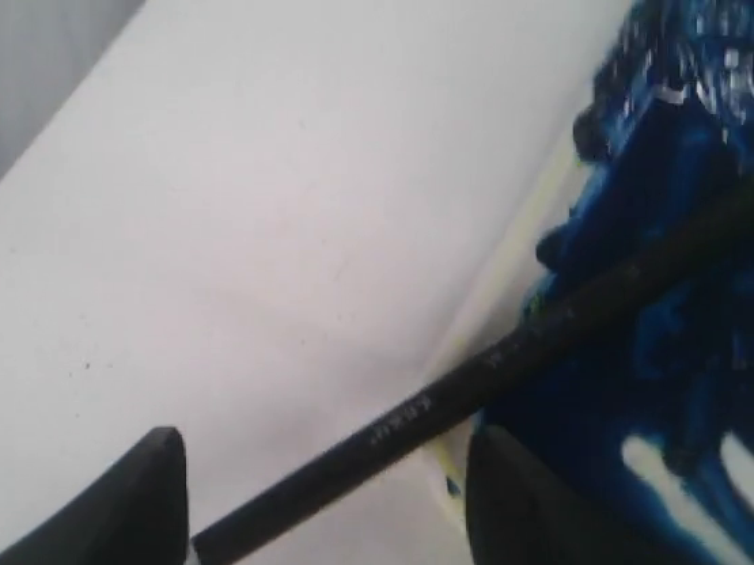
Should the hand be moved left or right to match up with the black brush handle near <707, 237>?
right
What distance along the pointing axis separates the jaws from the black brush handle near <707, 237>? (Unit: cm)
about 7.2 cm
